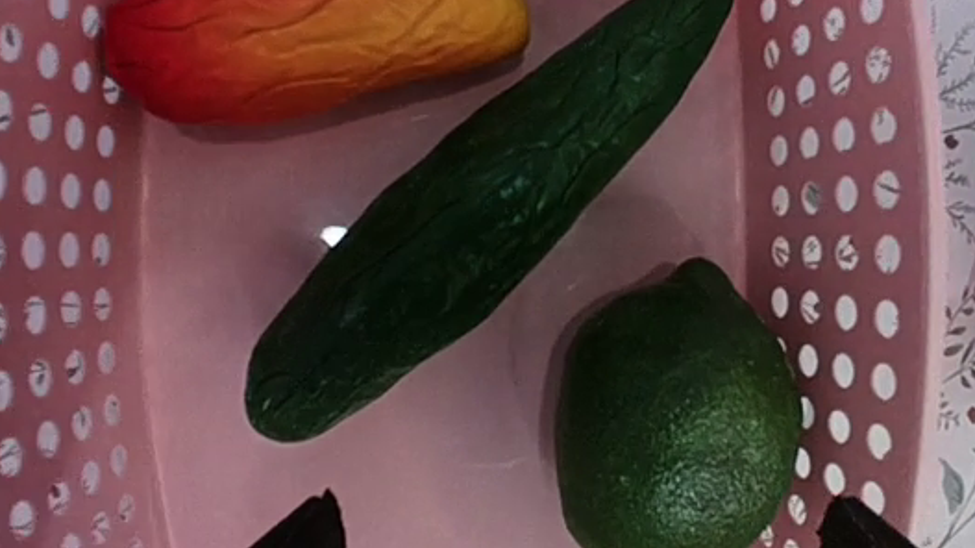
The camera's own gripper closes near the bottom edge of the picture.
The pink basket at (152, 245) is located 15.0cm from the end effector's fingertips.
